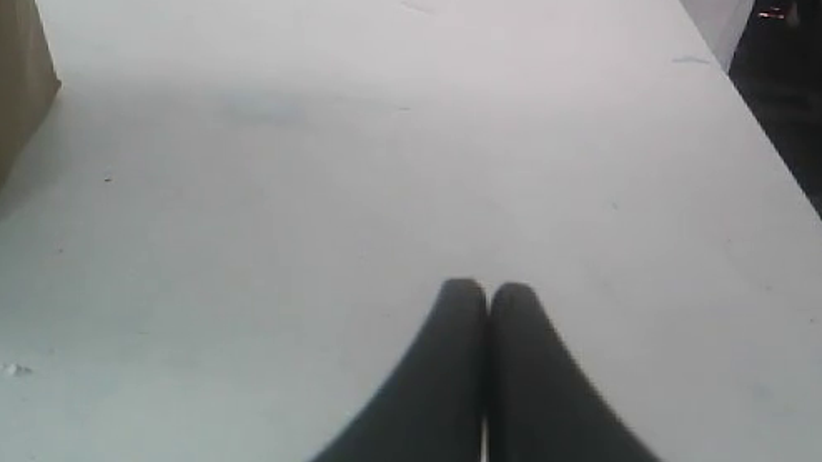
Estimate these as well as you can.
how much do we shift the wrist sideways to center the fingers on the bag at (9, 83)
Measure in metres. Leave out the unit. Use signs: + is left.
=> 0.228
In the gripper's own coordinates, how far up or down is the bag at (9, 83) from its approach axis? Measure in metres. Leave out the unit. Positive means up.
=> -0.050
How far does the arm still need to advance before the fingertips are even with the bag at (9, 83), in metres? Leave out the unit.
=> 0.282
